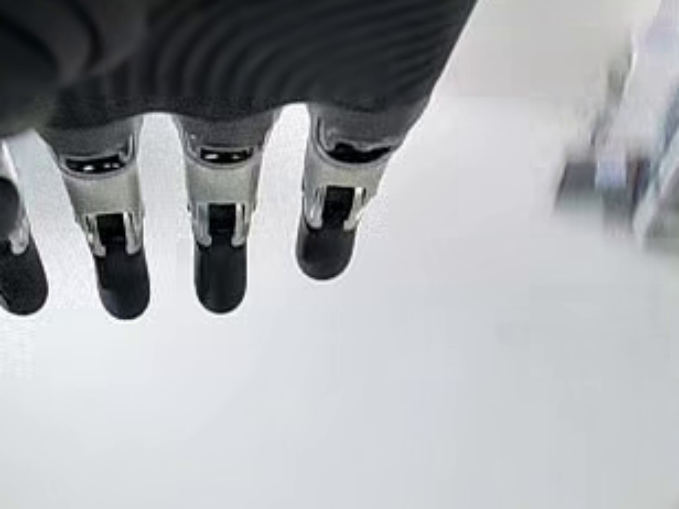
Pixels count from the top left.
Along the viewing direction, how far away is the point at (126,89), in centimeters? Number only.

8.0

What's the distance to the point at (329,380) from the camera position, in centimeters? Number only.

80.2

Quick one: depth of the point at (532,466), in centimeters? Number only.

76.1

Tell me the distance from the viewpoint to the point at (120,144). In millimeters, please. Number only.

130

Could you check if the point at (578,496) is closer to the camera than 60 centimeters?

No

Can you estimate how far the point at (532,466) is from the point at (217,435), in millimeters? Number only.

338

